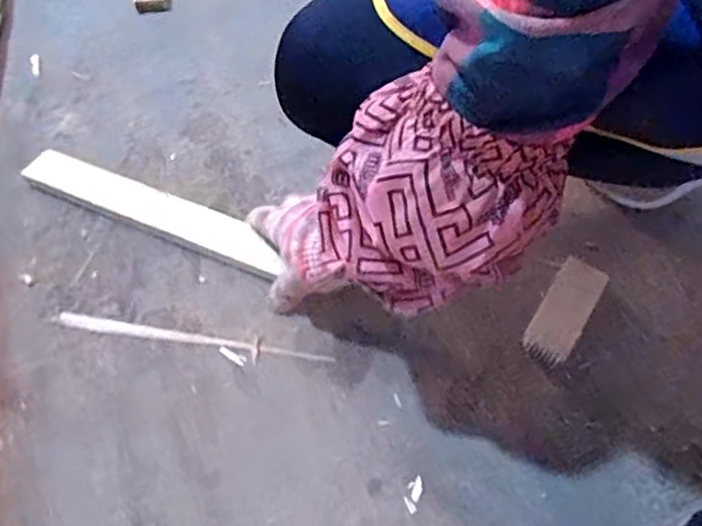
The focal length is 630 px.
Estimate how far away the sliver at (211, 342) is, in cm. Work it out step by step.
Opposite edges: (54, 319), (333, 363)
Actual span ≈ 23.9 cm
Span in pixels = √((333 − 54)² + (363 − 319)²) = 282 px
Distance = focal length × actual span / span in pixels = 630 × 23.9 / 282 = 53.4 cm
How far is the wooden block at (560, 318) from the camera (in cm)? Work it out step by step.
Opposite edges: (591, 264), (538, 359)
Actual span ≈ 9.7 cm
Span in pixels = √((591 − 538)² + (359 − 264)²) = 109 px
Distance = focal length × actual span / span in pixels = 630 × 9.7 / 109 = 56.1 cm
